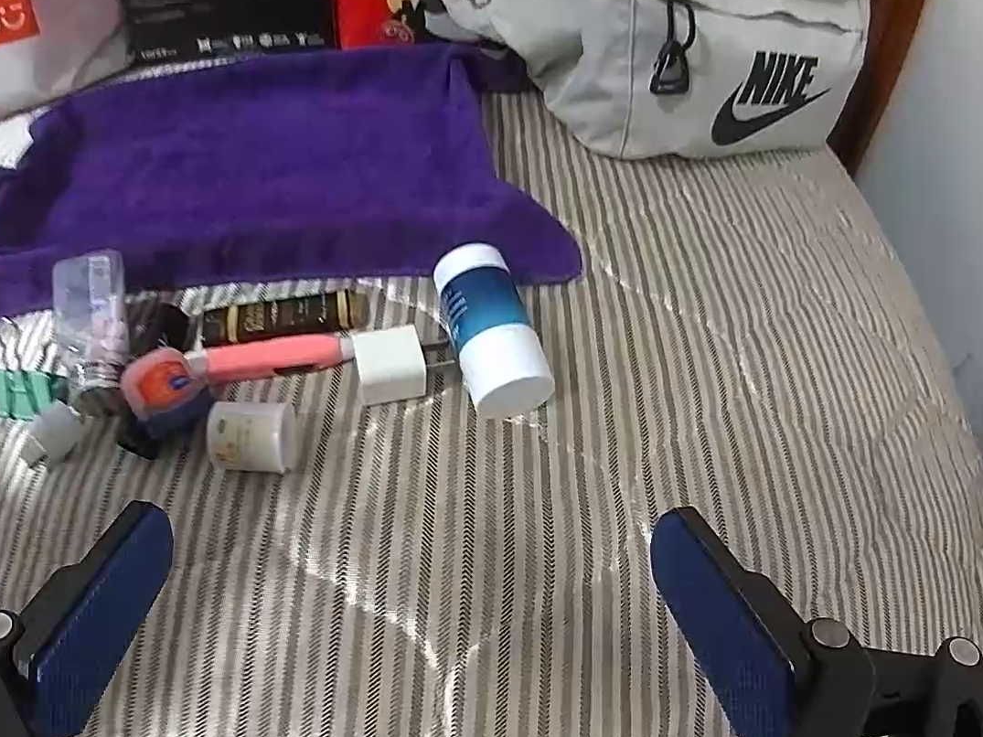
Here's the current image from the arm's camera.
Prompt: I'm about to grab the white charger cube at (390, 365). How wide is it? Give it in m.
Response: 0.029 metres

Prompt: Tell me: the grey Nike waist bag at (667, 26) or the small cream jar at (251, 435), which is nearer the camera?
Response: Looks like the small cream jar.

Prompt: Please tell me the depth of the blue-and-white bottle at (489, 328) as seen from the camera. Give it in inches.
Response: Around 9.2 inches.

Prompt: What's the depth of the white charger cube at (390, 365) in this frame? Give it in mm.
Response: 234 millimetres.

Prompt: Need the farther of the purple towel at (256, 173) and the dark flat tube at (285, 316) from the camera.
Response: The purple towel, it's more distant.

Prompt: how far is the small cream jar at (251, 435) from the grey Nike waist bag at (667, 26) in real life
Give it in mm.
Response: ~323 millimetres

